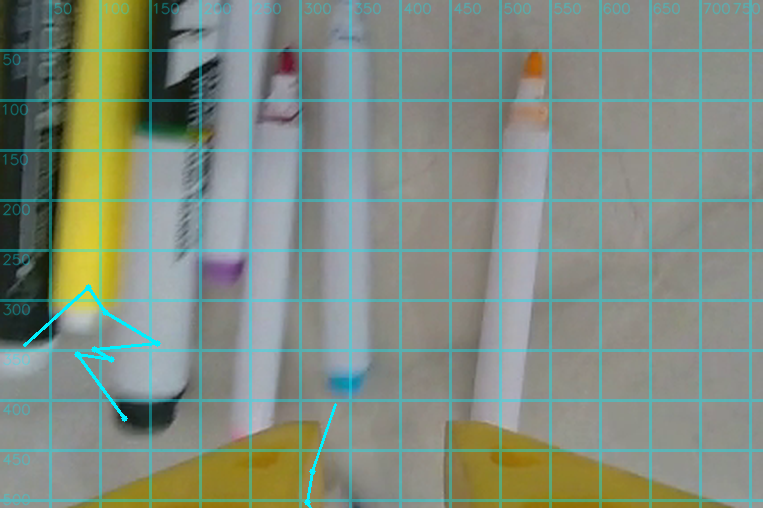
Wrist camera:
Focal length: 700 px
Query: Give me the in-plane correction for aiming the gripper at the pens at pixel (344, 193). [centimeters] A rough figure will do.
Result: 1 centimetre left, then 1 centimetre up
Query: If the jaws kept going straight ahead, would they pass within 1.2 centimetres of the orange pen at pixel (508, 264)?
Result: Nope
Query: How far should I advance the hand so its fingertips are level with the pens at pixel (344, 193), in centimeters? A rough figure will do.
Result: Approx. 6 centimetres
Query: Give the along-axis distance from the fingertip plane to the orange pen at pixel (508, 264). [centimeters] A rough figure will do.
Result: Approx. 6 centimetres
